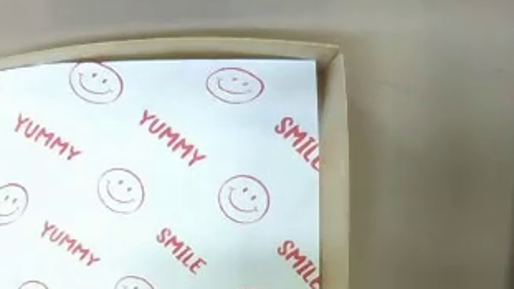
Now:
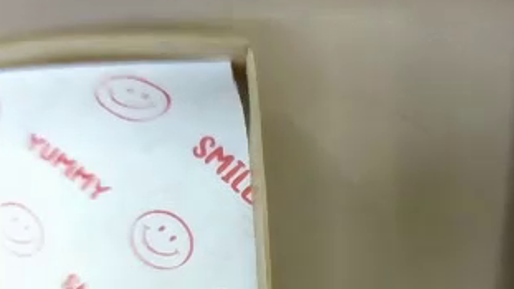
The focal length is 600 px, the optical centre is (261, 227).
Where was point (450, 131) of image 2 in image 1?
[468, 112]
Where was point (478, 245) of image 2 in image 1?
[494, 209]
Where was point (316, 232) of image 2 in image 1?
[360, 196]
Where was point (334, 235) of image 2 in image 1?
[375, 199]
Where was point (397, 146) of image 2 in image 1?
[425, 124]
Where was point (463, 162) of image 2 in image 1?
[480, 138]
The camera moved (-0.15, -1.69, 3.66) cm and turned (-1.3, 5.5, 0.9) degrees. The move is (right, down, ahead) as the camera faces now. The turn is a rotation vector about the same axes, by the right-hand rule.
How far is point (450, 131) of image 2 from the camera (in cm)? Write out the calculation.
Same point in image 1: (468, 112)
Lens distortion: too large to triangulate
Depth by eye ≈ 15.1 cm
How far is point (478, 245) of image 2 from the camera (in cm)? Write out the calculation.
Same point in image 1: (494, 209)
Lens distortion: too large to triangulate
Depth by eye ≈ 16.2 cm
